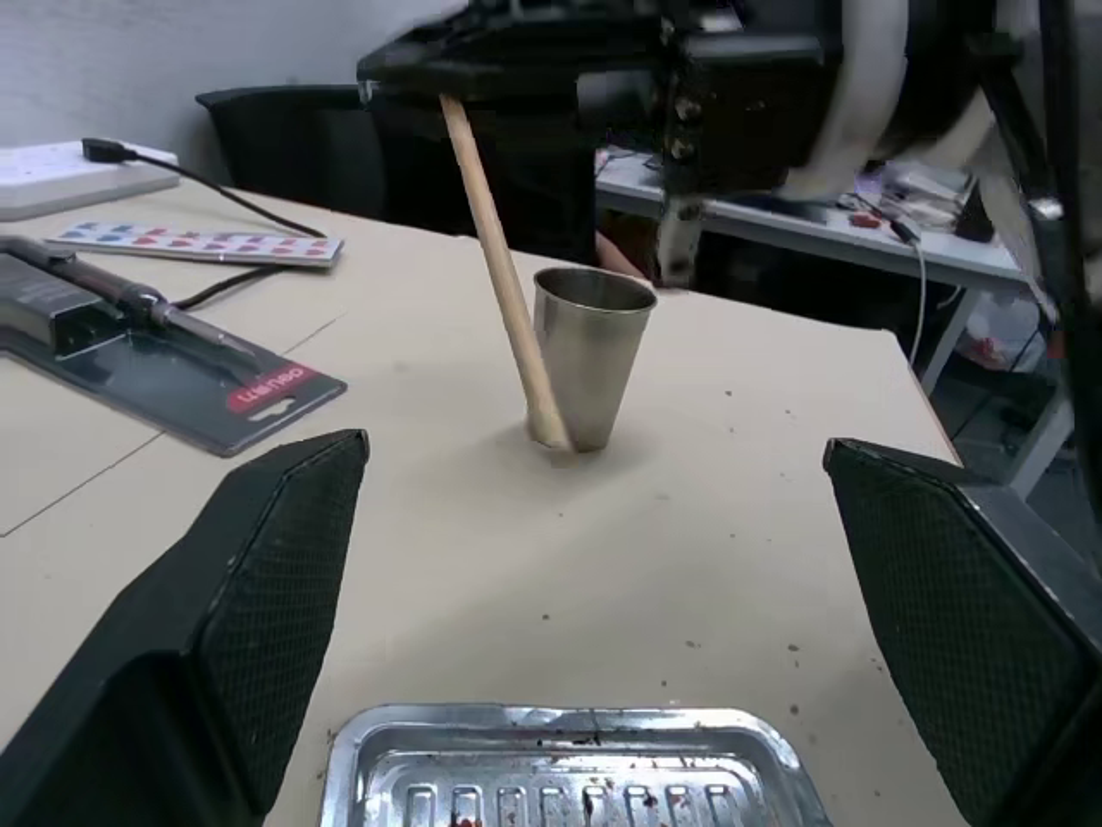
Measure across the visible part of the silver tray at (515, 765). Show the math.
True span ≈ 14.4 cm
Opposite edges: (329, 765), (801, 765)
Span in the image = 801 − 329 = 472 px
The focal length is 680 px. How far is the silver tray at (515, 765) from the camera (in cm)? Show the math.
Distance from the camera = focal length × true span / span in the image = 680 × 14.4 / 472 = 20.7 cm
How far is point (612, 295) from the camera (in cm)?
36.1
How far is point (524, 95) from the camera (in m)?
0.161
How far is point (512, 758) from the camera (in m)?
0.201
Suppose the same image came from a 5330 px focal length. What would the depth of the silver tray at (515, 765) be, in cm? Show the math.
Distance from the camera = focal length × true span / span in the image = 5330 × 14.4 / 472 = 162.6 cm
